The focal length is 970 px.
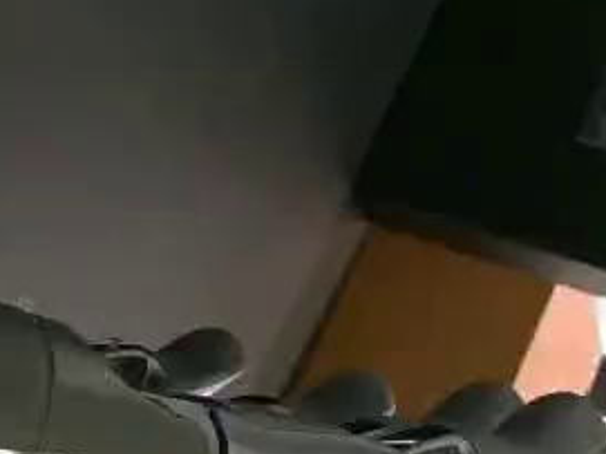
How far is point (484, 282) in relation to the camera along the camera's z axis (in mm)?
470

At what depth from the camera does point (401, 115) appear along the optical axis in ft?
1.479

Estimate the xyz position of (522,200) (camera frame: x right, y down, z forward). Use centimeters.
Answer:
(9.5, -1.2, 41.4)

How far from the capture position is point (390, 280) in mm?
473

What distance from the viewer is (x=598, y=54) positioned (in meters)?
0.426

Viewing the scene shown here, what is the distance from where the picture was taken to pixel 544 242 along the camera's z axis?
1.325 feet

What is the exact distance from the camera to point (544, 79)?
43.1 cm

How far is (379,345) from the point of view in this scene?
46.4 cm

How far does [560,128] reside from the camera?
420mm

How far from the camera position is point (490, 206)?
0.418 m
